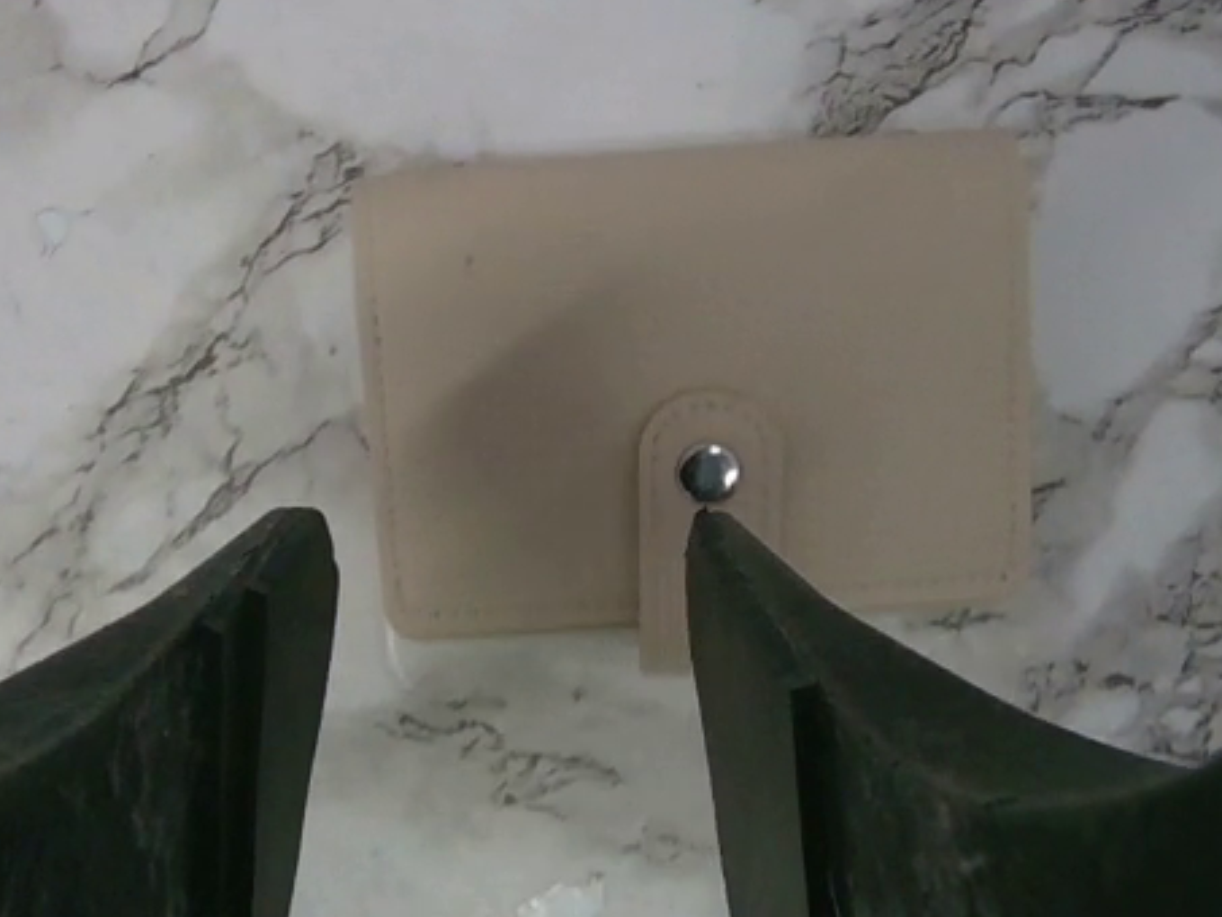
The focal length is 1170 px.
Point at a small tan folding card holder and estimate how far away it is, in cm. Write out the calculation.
Pixel: (743, 300)
Edges: (368, 428), (1028, 386)
Span in pixels = sqrt((1028 - 368)^2 + (428 - 386)^2) = 661 px
Actual span: about 10.4 cm
Distance from the camera = focal length * actual span / span in pixels = 1170 * 10.4 / 661 = 18.4 cm
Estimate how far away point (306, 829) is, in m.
0.203
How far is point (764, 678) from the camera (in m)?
0.094
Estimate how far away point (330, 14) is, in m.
0.195
